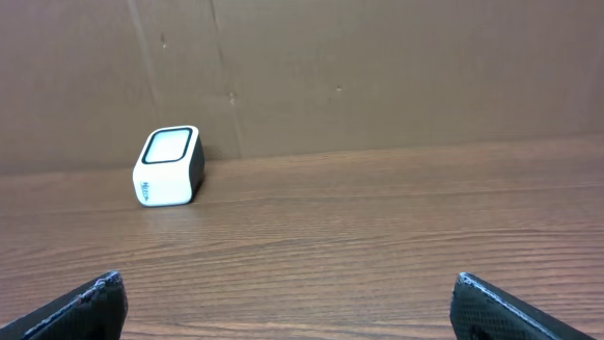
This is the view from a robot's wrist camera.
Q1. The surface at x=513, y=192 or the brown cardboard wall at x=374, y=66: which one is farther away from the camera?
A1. brown cardboard wall at x=374, y=66

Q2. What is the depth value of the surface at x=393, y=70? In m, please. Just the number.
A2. 0.567

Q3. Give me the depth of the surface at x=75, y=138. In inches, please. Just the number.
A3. 26.4

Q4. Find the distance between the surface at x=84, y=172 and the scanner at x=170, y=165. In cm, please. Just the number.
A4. 30.9

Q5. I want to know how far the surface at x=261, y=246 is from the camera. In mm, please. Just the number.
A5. 405

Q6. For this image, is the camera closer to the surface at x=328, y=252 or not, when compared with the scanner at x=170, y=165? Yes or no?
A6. yes

